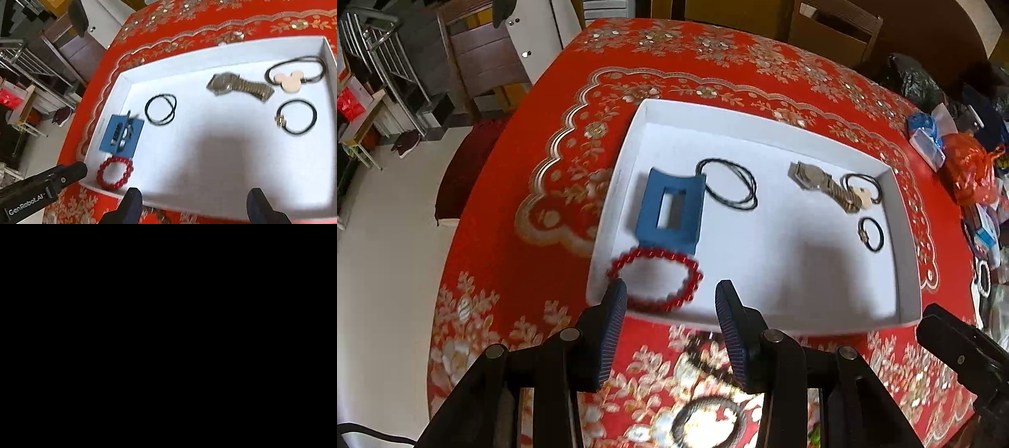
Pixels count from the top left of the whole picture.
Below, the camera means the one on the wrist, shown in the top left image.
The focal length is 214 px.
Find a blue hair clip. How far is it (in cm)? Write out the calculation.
Location: (121, 133)
Edges: (114, 156), (130, 113)
Span in the image = √((130 - 114)² + (156 - 113)²) = 46 px
Actual span ≈ 6.6 cm
Depth = focal length × actual span / span in the image = 214 × 6.6 / 46 = 30.7 cm
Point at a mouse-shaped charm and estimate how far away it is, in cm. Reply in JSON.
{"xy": [291, 76], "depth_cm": 23.3}
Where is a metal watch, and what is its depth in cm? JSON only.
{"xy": [239, 86], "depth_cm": 24.9}
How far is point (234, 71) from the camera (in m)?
0.281
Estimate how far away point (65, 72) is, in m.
1.981
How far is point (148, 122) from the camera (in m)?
0.313
